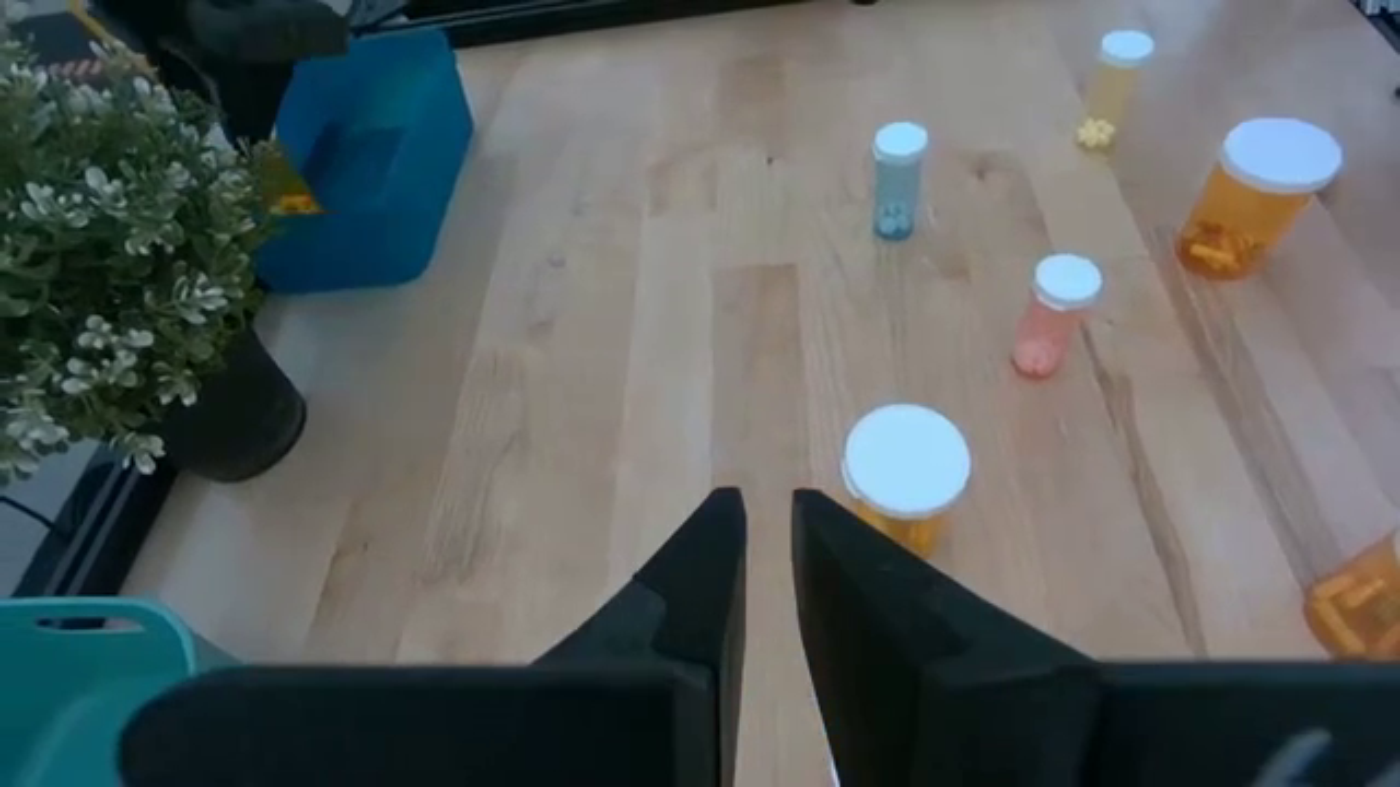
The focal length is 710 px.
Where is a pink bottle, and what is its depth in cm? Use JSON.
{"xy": [1066, 287], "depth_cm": 29.5}
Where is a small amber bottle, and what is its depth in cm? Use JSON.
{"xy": [1352, 600], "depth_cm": 24.9}
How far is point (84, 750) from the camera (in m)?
0.31
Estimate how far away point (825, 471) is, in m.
0.33
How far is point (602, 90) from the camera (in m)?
0.53
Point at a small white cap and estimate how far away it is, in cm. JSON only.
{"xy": [1280, 154], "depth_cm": 31.3}
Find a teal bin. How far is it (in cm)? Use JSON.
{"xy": [84, 670], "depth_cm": 30.0}
